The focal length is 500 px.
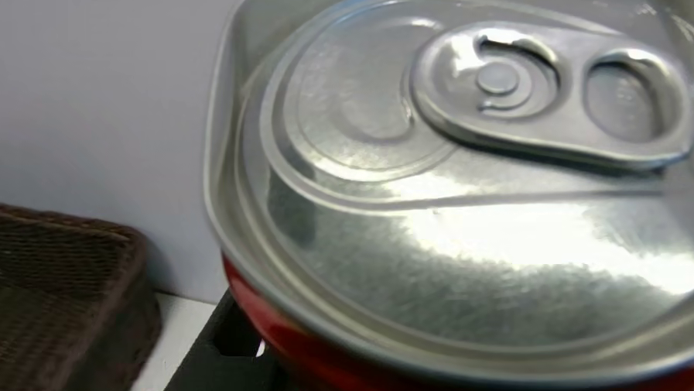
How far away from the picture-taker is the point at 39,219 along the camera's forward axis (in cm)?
46.7

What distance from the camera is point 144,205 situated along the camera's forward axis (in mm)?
396

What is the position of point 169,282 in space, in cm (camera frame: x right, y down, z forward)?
(-16.9, 8.3, 49.2)

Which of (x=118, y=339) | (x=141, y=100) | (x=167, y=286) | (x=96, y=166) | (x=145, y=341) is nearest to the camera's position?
(x=141, y=100)

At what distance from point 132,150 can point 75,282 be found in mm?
228

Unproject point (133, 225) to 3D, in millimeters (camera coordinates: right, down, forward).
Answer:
(-173, 25, 426)

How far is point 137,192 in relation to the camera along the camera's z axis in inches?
15.20

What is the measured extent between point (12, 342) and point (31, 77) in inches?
11.80

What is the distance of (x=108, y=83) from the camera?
0.311 meters

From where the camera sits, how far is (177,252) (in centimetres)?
43.7

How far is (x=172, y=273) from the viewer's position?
473 mm

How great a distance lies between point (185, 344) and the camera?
47.2 cm

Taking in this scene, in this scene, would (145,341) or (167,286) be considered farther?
(167,286)

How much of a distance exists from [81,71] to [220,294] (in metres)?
0.231

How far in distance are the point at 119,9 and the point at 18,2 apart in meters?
0.066

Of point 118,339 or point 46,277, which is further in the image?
point 46,277

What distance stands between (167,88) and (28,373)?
341 mm

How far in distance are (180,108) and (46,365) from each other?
1.051ft

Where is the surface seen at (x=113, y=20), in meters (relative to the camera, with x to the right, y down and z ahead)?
(-0.119, -0.090, 0.274)

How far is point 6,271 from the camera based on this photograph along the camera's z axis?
1.810 feet

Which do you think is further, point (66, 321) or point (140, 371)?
point (66, 321)

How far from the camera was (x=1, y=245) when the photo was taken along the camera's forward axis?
20.38 inches

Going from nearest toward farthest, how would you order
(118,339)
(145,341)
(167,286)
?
(118,339), (145,341), (167,286)
